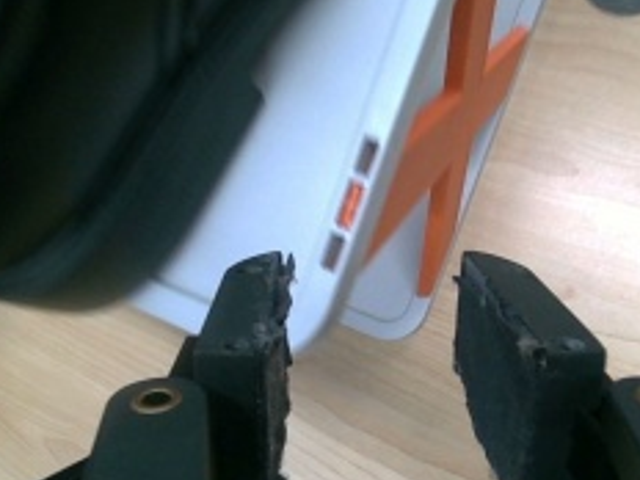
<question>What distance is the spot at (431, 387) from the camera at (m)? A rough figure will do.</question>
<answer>It's roughly 0.32 m from the lens.</answer>
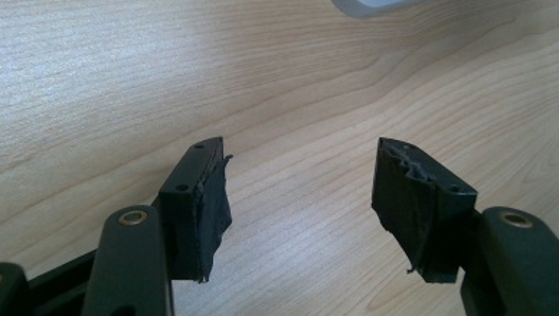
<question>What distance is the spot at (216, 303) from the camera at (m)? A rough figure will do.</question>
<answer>It's roughly 0.13 m from the lens.</answer>
